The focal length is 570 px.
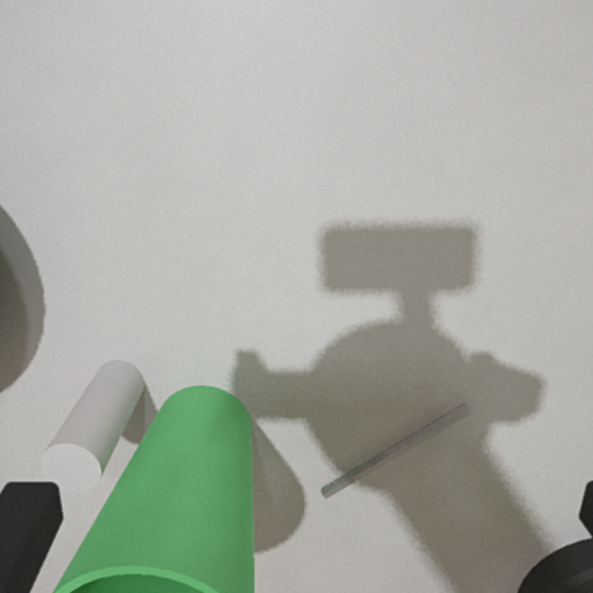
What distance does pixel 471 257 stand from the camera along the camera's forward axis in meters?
0.244

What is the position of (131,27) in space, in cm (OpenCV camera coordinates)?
(-6.1, -9.9, 21.1)

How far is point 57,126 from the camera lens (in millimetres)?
224

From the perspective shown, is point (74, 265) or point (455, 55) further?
point (74, 265)

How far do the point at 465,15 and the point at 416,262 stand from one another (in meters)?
0.094

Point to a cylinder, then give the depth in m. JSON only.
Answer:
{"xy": [93, 428], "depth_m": 0.215}

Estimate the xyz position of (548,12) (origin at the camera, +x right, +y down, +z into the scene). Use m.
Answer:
(0.090, -0.101, 0.209)

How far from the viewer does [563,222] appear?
0.238m

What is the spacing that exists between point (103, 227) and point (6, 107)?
5.8 cm

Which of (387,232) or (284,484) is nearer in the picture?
(387,232)

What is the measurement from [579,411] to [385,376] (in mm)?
92

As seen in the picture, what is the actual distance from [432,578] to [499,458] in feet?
0.273

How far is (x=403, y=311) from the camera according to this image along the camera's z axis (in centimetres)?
25.3

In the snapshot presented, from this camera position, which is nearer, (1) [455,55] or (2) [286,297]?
(1) [455,55]

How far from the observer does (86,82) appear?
0.715ft

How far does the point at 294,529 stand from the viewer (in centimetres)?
30.0

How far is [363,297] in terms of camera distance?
25.0 cm

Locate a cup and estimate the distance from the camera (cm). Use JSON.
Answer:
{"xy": [172, 535], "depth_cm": 17.2}

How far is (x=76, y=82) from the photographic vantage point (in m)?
0.218
